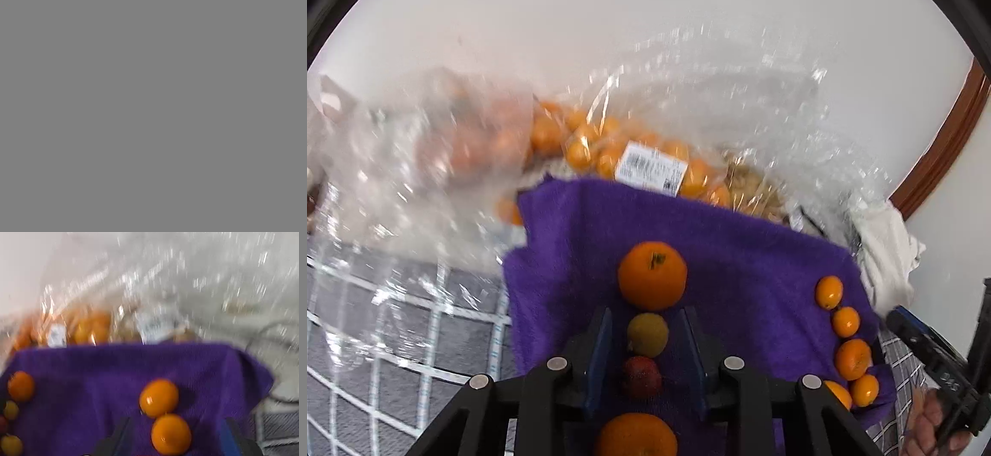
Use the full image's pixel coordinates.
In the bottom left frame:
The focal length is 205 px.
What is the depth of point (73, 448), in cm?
17.1
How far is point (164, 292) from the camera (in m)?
0.256
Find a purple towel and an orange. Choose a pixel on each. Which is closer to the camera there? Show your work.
Purple towel: at (94, 382), depth: about 22.7 cm
Orange: at (172, 434), depth: about 14.6 cm
Depths: 14.6 < 22.7
Answer: orange
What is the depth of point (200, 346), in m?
0.196
